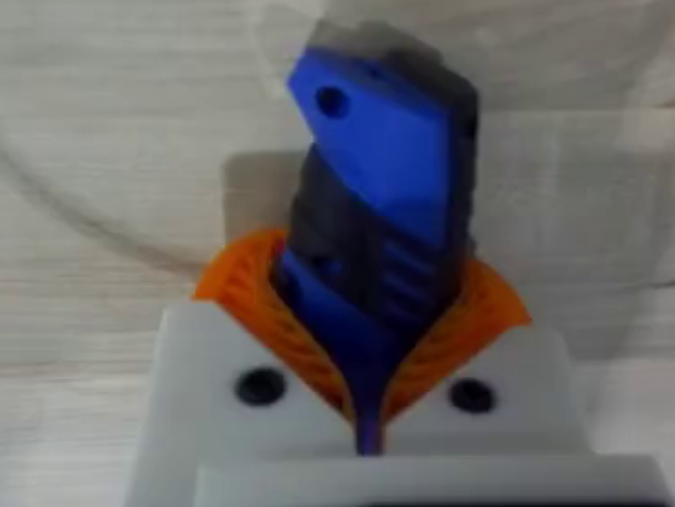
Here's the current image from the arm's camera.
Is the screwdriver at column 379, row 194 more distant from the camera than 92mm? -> Yes.
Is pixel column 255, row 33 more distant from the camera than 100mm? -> Yes.
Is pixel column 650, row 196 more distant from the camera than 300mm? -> No.
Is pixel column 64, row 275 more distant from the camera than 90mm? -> Yes.
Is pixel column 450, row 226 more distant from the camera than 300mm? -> No.
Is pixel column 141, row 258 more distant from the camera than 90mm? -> Yes.
